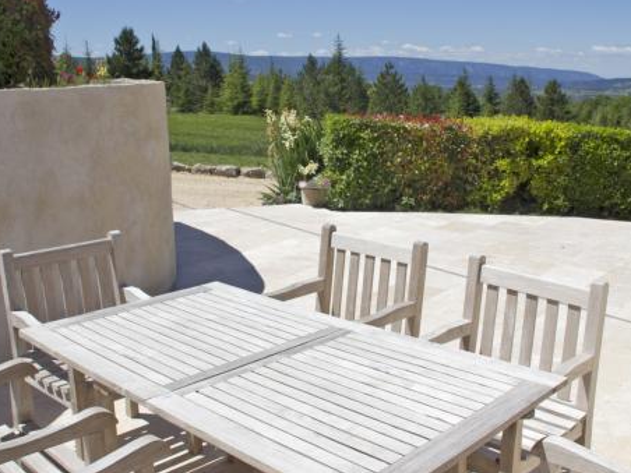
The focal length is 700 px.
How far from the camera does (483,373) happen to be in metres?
2.26

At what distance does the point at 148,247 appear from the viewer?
548 cm

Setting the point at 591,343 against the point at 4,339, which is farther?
the point at 4,339

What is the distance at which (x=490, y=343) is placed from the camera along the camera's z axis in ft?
9.96

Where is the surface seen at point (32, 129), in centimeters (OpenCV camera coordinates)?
(-178, -68, 445)

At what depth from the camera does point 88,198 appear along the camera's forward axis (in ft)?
16.0

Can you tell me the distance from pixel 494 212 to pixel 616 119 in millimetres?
53708

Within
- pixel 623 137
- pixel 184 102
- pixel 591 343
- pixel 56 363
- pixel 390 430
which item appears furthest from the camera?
pixel 184 102

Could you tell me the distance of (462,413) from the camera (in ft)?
6.51

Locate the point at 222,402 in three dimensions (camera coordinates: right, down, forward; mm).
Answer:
(-274, 491, 2099)

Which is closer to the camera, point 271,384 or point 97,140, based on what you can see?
point 271,384

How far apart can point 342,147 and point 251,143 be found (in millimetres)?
11974

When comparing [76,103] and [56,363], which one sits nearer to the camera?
[56,363]

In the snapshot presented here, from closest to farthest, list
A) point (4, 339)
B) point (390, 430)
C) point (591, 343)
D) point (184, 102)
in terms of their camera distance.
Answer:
point (390, 430)
point (591, 343)
point (4, 339)
point (184, 102)

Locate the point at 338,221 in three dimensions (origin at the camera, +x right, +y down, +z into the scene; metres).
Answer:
(0.30, -0.20, 9.03)

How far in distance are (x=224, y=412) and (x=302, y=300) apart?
370cm

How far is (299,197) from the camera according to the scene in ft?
35.1

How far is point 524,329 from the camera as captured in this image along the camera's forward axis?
113 inches

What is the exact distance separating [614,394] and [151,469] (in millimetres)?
2827

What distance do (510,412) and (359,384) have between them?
47 cm

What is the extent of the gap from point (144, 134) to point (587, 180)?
701cm

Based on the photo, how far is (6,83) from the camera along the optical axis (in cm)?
530

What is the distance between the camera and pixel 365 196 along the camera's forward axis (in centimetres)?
1011
